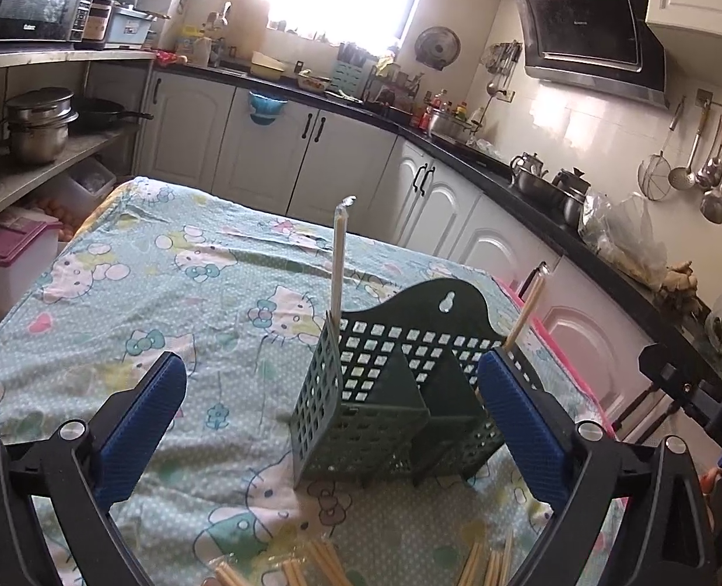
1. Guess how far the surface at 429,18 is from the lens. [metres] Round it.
The camera is 1.8 meters from the surface at 429,18.
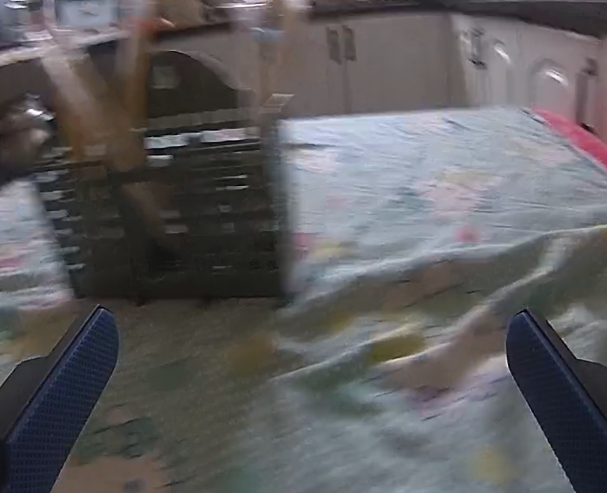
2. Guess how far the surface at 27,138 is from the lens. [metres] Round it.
The camera is 1.2 meters from the surface at 27,138.
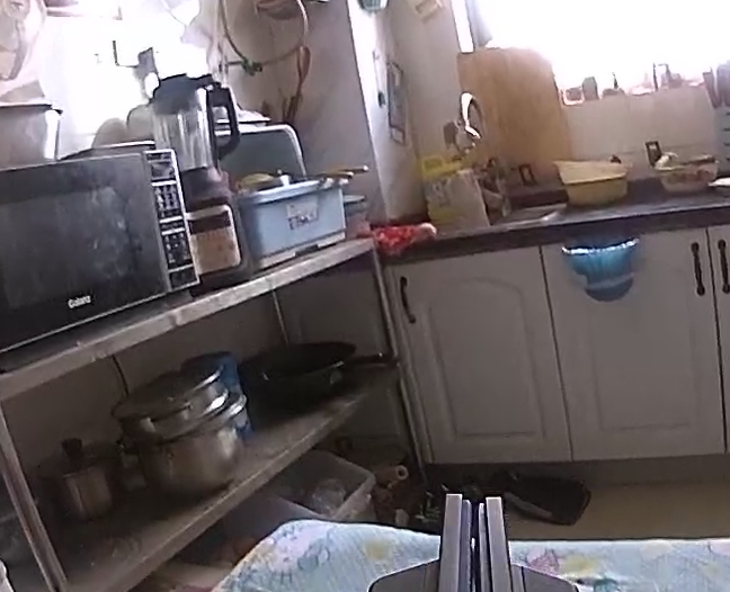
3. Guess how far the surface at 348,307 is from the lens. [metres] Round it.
The camera is 1.9 meters from the surface at 348,307.
